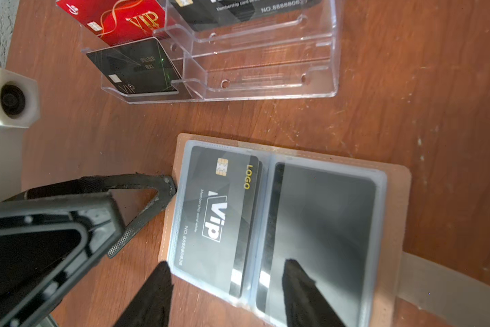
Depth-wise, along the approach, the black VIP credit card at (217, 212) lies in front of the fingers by 6.3 cm.
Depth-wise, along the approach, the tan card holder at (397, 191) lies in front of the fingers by 3.7 cm.
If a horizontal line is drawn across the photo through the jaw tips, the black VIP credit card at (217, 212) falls above it.
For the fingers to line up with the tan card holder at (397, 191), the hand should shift 9.4 cm to the right.
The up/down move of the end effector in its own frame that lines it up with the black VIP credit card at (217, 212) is 2.8 cm down.
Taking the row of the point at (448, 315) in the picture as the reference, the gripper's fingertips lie above it.
